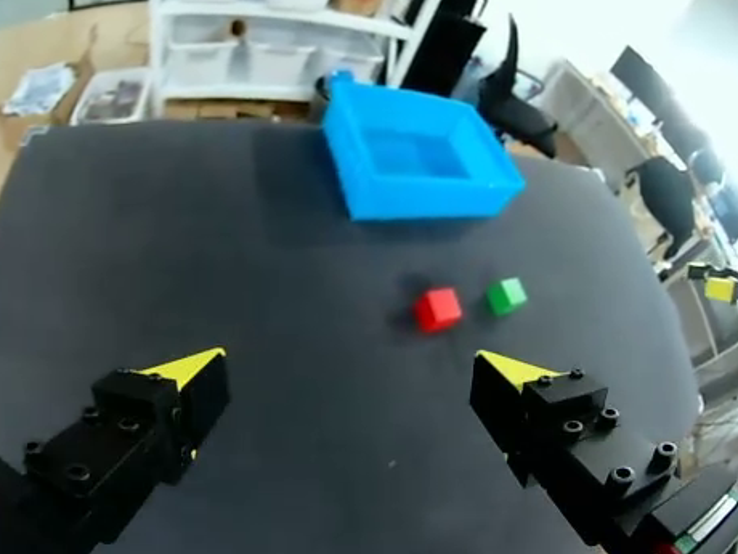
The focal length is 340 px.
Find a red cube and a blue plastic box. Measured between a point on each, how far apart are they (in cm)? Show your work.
Red cube: at (437, 310), depth ≈ 29.6 cm
Blue plastic box: at (416, 154), depth ≈ 46.4 cm
Offset across the image ≈ 18.0 cm
Depth offset = 46.4 − 29.6 = 16.8 cm
Distance = √(offset across the image² + depth offset²) = √(18.0² + 16.8²) = 24.6 cm
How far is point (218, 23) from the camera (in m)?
1.173
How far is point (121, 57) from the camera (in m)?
1.580
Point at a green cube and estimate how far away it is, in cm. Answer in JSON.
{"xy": [507, 296], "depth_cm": 33.3}
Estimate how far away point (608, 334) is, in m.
0.390
